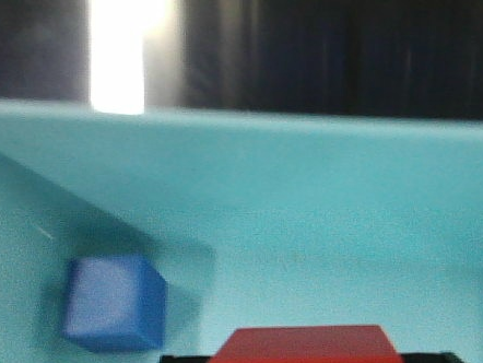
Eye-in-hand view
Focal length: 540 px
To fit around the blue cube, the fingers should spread 42 mm.
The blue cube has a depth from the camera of 227 mm.
